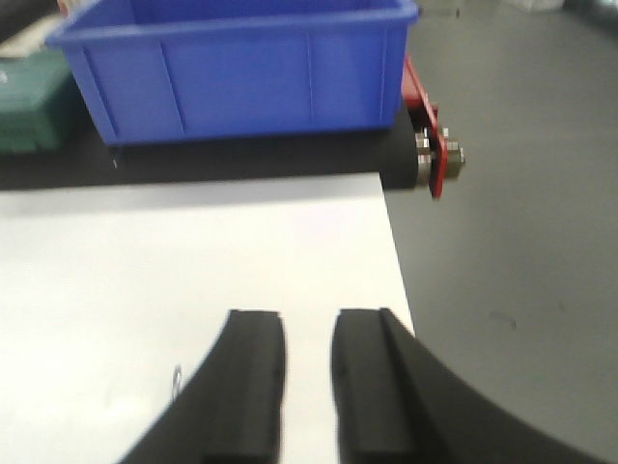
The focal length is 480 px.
I'd like the distance from the camera to the spot at (136,168).
(A) 47.4 inches (B) 16.3 inches (C) 27.8 inches
Answer: C
Pick the farther one: the spot at (495,98) or the spot at (31,321).
(A) the spot at (495,98) (B) the spot at (31,321)
Answer: A
Let me know the depth of the spot at (576,360).
(A) 4.9 inches (B) 10.6 inches (C) 22.9 inches (D) 49.3 inches
Answer: D
